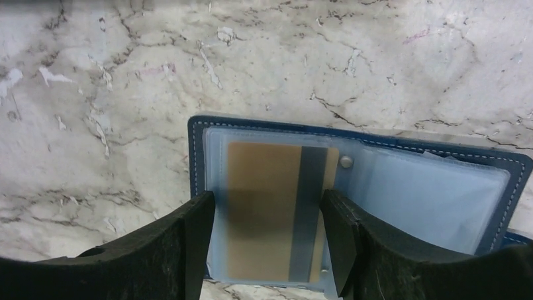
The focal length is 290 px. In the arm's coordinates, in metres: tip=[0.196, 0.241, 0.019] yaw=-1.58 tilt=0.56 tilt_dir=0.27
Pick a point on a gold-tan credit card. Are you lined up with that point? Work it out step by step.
Gold-tan credit card: pixel (261, 191)
Where the gripper would land: (269, 195)
Offset right in the image ≈ -0.004 m
Offset up in the image ≈ 0.002 m
Image right, in the arm's axes = (cos(yaw), sin(yaw)) = (cos(-1.58), sin(-1.58)) = (-0.009, -1.000)
Image up, in the arm's axes = (-sin(yaw), cos(yaw)) = (1.000, -0.009)
Move = offset right × image right + offset up × image up = -0.004 × (-0.009, -1.000) + 0.002 × (1.000, -0.009) = (0.002, 0.004) m
Goal = tip + move = (0.196, 0.241) + (0.002, 0.004) = (0.198, 0.245) m
Length of the move = √(0.002² + 0.004²) = 0.004 m
Lined up (within 0.02 m)? 0.004 < 0.02, so yes
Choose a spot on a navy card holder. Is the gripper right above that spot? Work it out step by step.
Navy card holder: pixel (194, 149)
Where the gripper would land: (269, 195)
Offset right in the image ≈ -0.039 m
Offset up in the image ≈ 0.023 m
Image right, in the arm's axes = (cos(yaw), sin(yaw)) = (cos(-1.58), sin(-1.58)) = (-0.009, -1.000)
Image up, in the arm's axes = (-sin(yaw), cos(yaw)) = (1.000, -0.009)
Move = offset right × image right + offset up × image up = -0.039 × (-0.009, -1.000) + 0.023 × (1.000, -0.009) = (0.023, 0.039) m
Goal = tip + move = (0.196, 0.241) + (0.023, 0.039) = (0.219, 0.280) m
Length of the move = √(0.023² + 0.039²) = 0.045 m
Lined up (within 0.02 m)? 0.045 ≥ 0.02, so no
